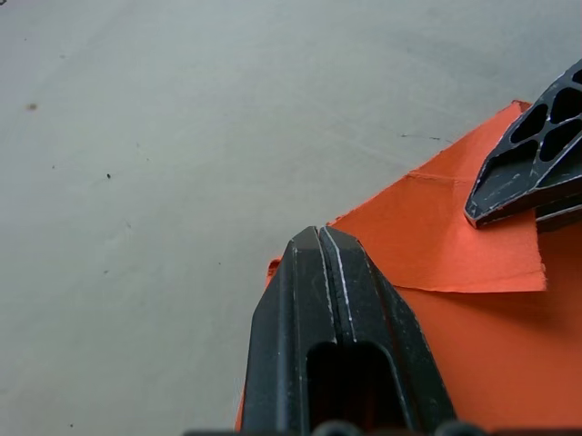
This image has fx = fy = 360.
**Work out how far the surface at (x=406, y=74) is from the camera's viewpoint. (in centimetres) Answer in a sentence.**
The camera depth at the surface at (x=406, y=74) is 13.5 centimeters.

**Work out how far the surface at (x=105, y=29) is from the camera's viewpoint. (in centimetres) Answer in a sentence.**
The camera depth at the surface at (x=105, y=29) is 15.5 centimeters.

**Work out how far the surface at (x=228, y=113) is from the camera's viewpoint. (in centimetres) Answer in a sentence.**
The camera depth at the surface at (x=228, y=113) is 12.9 centimeters.

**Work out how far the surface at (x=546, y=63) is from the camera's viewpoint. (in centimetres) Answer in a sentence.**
The camera depth at the surface at (x=546, y=63) is 13.5 centimeters.

